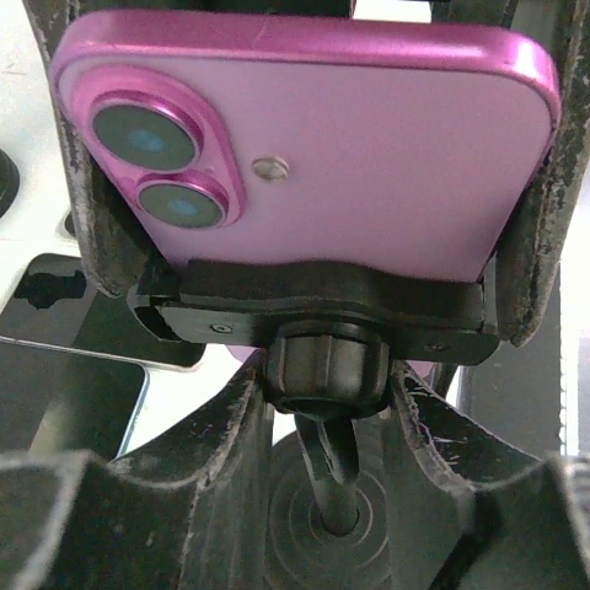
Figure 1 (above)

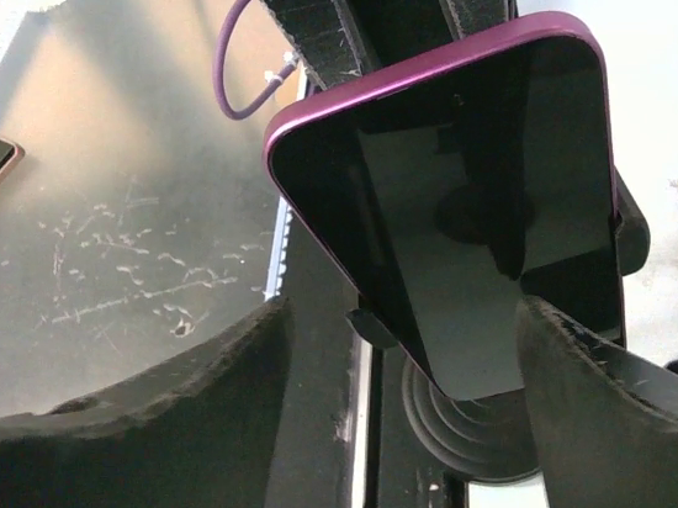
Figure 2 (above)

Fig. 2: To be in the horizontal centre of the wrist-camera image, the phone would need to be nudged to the left.
